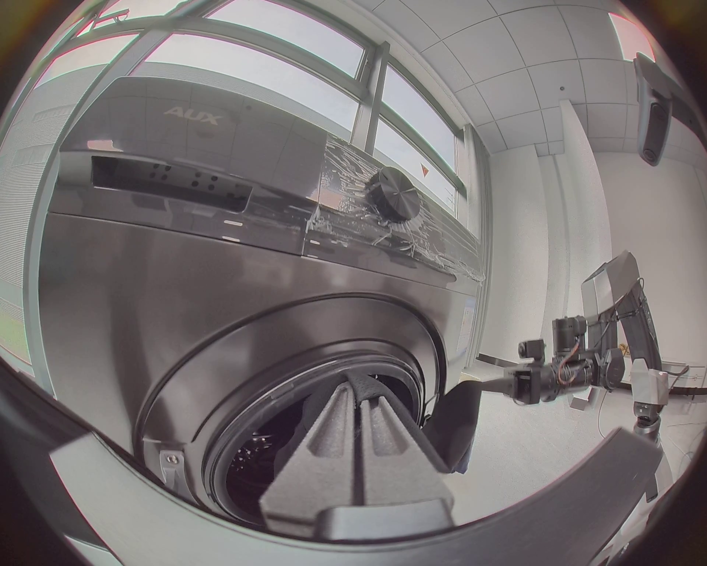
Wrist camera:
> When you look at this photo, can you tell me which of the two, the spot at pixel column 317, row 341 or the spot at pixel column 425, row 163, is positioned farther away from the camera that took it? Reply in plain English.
the spot at pixel column 425, row 163
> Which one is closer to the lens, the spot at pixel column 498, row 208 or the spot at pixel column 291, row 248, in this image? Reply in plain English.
The spot at pixel column 291, row 248 is in front.
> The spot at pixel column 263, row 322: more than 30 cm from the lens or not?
No
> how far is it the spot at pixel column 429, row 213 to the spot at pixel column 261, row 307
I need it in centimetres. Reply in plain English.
Around 22.0 cm.
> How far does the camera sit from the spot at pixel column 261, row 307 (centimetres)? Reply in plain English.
Roughly 12.4 cm.
